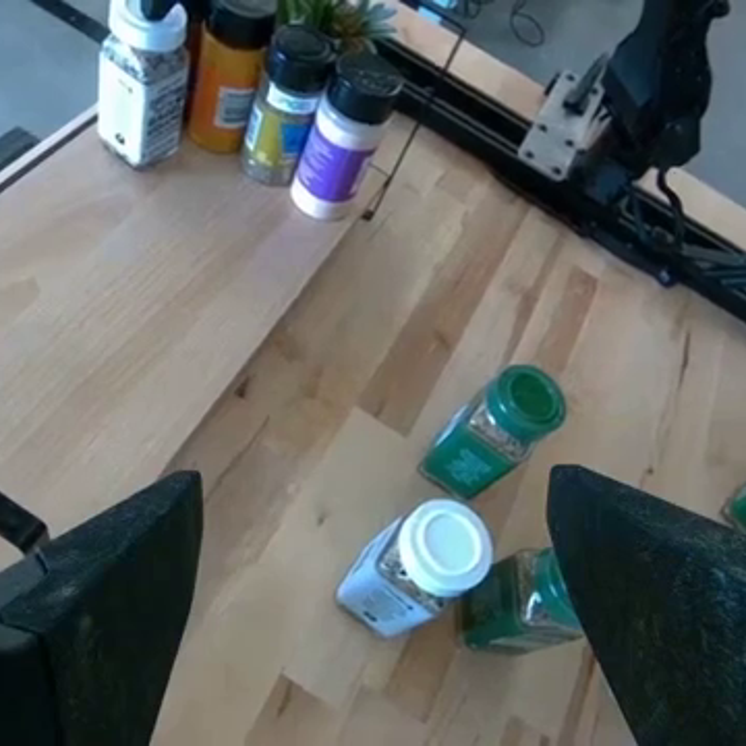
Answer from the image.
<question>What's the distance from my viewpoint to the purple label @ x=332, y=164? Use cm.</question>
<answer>45.5cm.</answer>
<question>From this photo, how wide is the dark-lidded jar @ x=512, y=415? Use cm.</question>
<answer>Roughly 4.5cm.</answer>
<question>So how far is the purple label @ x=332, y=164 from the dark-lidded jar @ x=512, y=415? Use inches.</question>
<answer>About 8.2in apart.</answer>
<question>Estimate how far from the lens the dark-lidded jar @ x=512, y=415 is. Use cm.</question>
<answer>Around 37.8cm.</answer>
